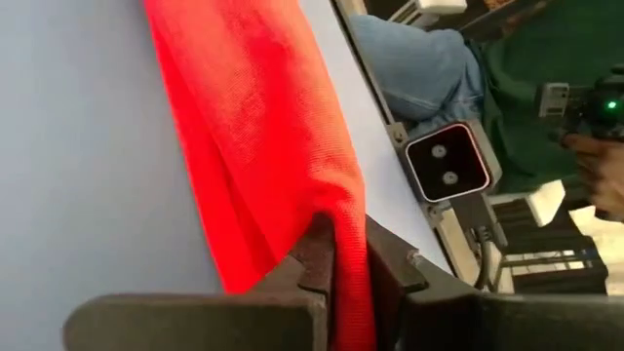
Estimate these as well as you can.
the spot at pixel x=193, y=166 distance from lens (metres): 0.122
straight-line distance the spot at pixel x=319, y=164 to the spot at pixel x=347, y=109 (metres): 0.105
true distance the spot at pixel x=253, y=76 to the spot at pixel x=193, y=166 (metres): 0.041
the spot at pixel x=377, y=274 camera depth (metres): 0.076
measured depth of the spot at pixel x=253, y=76 (metres): 0.116
